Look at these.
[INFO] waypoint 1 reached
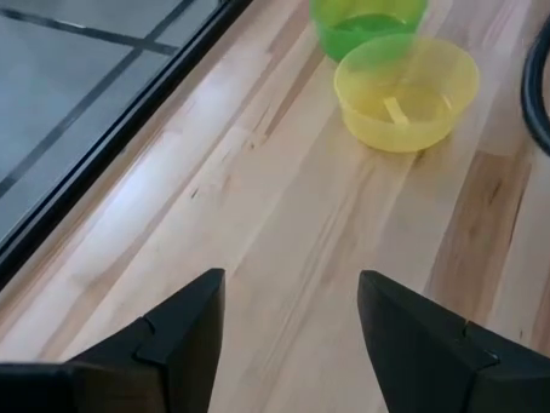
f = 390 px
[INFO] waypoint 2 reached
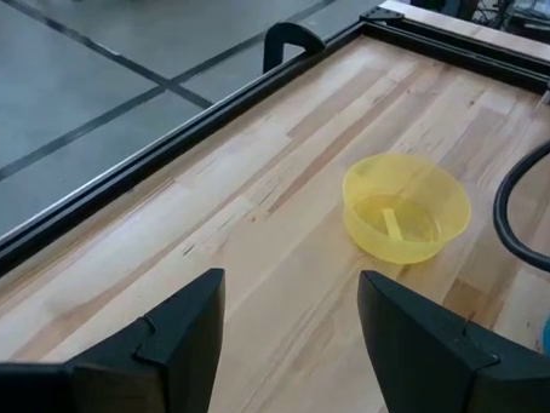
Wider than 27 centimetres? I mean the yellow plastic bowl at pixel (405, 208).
No.

